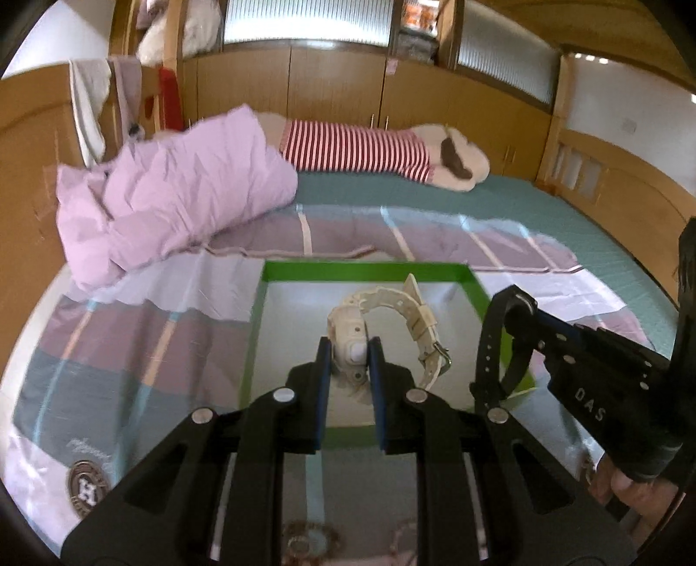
Question: Which sits in front relative to the camera, the green box at [256, 313] or the cream watch at [383, 324]?
Options: the cream watch | the green box
Answer: the green box

Question: Give me the range from the camera to pixel [309, 256].
Options: 45.5 cm | 64.6 cm
Answer: 45.5 cm

Question: Say which is nearer to the lens: pixel [365, 156] or pixel [381, 280].
Options: pixel [381, 280] | pixel [365, 156]
Answer: pixel [381, 280]

Question: i need the depth for pixel [223, 230]
Options: 48.6 cm | 29.5 cm
Answer: 48.6 cm

